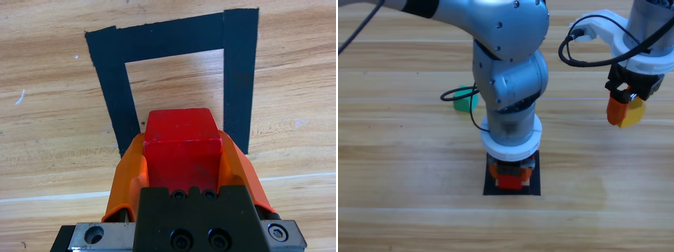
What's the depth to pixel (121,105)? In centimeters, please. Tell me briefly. Its depth is about 14.6 centimeters.
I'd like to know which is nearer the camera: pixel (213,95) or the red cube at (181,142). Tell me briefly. The red cube at (181,142) is closest.
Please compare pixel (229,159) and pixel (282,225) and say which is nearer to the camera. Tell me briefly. Pixel (282,225), it seems.
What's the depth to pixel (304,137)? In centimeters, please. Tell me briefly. Roughly 15.6 centimeters.
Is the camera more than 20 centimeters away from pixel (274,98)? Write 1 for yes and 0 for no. 0
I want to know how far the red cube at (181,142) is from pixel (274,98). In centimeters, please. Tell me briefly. roughly 7.9 centimeters
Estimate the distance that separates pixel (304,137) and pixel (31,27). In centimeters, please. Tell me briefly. Best guess: 20.1 centimeters.
